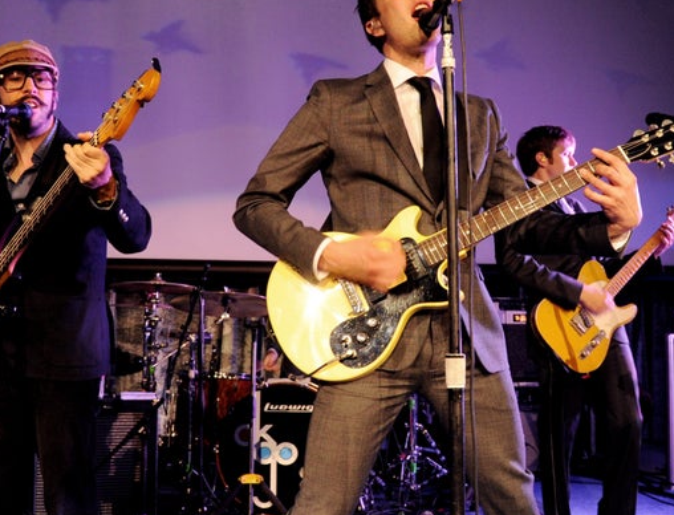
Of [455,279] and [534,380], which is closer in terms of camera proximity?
[455,279]

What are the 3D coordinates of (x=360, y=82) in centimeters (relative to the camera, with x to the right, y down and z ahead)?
(8, -59, 276)

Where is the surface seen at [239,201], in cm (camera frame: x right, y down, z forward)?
(-33, -19, 272)

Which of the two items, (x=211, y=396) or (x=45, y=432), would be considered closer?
(x=45, y=432)

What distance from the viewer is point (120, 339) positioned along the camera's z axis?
23.7 ft

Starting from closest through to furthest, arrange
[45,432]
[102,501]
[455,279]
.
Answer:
[455,279], [45,432], [102,501]

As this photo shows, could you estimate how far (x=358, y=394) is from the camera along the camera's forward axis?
2.46 m

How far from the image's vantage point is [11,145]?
12.1ft

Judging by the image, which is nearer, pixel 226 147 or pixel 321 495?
pixel 321 495

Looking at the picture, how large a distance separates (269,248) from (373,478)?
174 inches

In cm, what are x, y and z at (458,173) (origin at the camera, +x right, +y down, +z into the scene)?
(38, -26, 253)

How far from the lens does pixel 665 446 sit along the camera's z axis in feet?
26.5

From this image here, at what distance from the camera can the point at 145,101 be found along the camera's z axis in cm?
301

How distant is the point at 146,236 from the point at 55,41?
416 centimetres

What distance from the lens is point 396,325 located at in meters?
2.47

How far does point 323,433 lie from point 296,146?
3.08 feet

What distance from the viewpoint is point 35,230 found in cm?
318

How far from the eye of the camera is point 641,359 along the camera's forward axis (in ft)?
27.4

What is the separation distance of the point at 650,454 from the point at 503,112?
3829 mm

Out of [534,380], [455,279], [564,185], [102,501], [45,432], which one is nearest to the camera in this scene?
[455,279]

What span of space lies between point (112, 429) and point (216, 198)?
7.44ft

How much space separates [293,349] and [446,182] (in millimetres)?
752

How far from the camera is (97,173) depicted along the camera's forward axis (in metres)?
2.90
